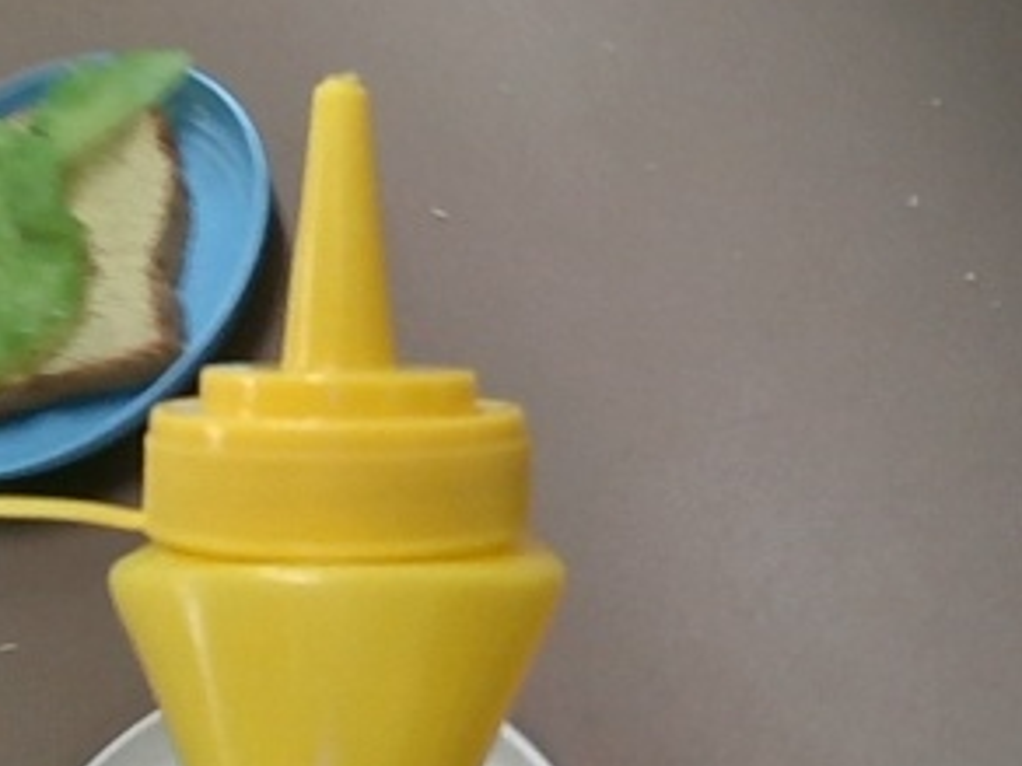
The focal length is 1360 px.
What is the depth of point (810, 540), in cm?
41.0
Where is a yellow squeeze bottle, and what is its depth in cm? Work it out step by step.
Pixel: (337, 606)
Edge pixels: (137, 648), (487, 747)
Size in the image = √((487 - 137)² + (747 - 648)²) = 364 px
Actual size ≈ 3.4 cm
Distance from the camera = focal length · actual size / size in the image = 1360 · 3.4 / 364 = 12.7 cm
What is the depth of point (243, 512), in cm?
12.1
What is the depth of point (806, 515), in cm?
41.4
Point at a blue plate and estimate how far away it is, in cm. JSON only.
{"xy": [218, 145], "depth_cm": 54.9}
